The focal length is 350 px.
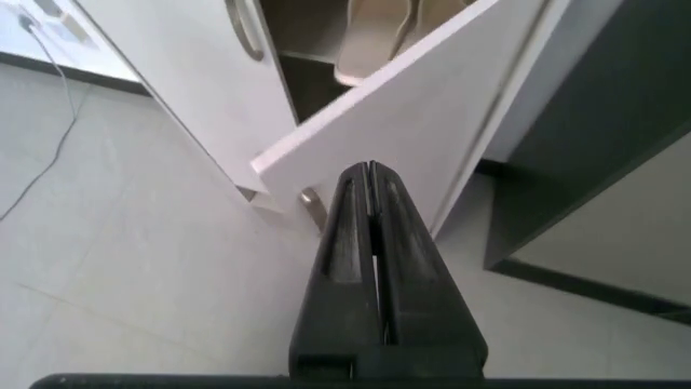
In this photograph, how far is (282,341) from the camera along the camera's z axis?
0.967 metres

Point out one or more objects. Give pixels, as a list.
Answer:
- ajar cabinet door [432,108]
